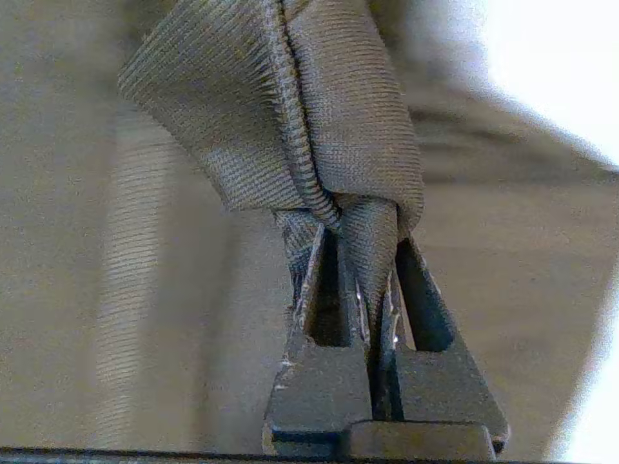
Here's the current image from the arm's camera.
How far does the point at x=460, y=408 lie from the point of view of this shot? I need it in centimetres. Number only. 7
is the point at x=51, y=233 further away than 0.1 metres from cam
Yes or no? yes
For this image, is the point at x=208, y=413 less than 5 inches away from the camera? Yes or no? no
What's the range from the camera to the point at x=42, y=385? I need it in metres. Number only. 0.22
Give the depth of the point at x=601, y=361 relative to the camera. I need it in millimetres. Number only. 278
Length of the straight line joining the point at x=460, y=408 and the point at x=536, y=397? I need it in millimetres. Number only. 253
